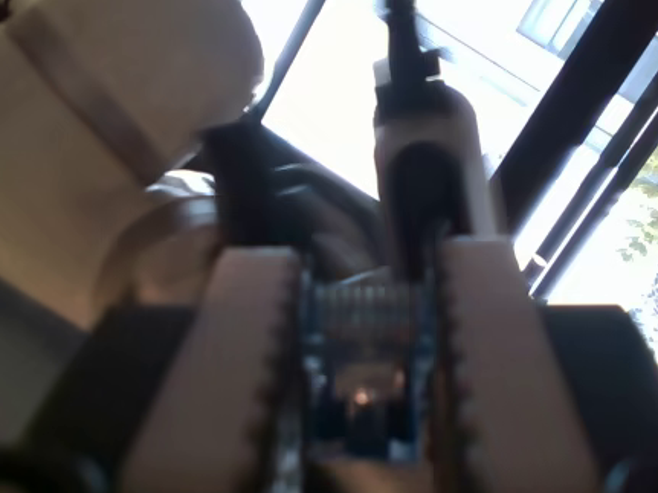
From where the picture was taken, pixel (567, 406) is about 7.9 cm away.
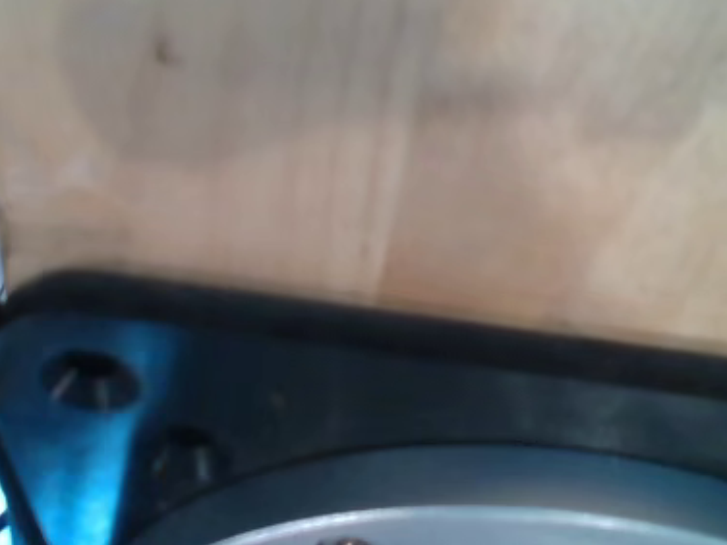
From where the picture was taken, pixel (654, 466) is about 13.7 cm away.
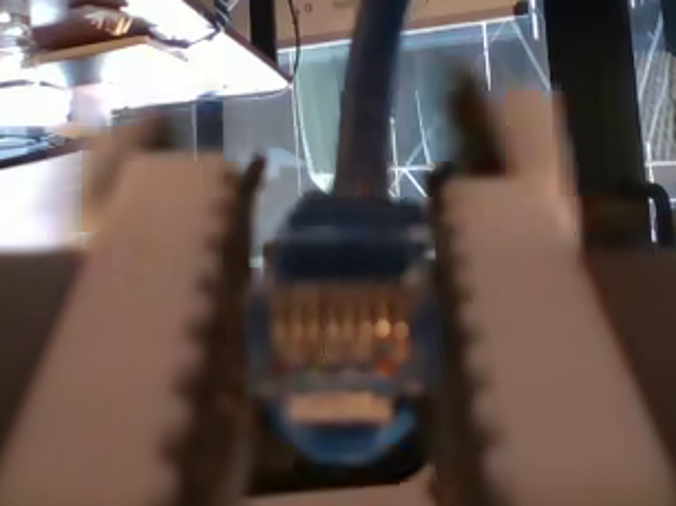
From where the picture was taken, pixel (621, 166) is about 240.8 cm away.
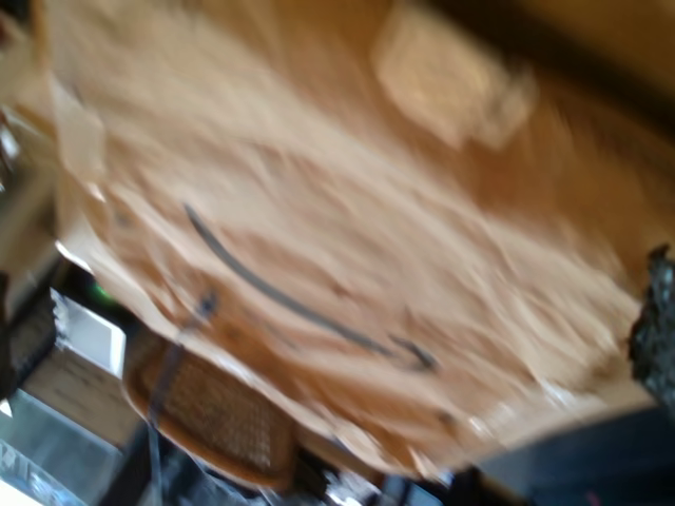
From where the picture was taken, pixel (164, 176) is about 55.1 cm away.
